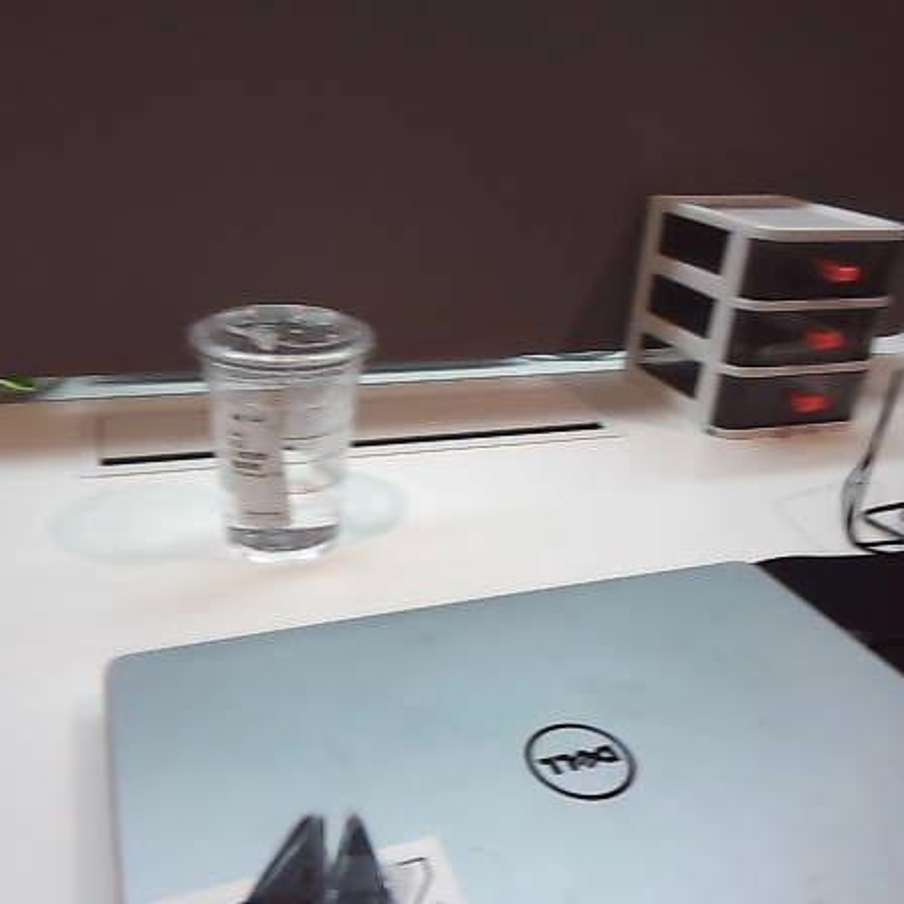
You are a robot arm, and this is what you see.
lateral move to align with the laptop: Right by 3.6 inches.
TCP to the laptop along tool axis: 7.0 inches.
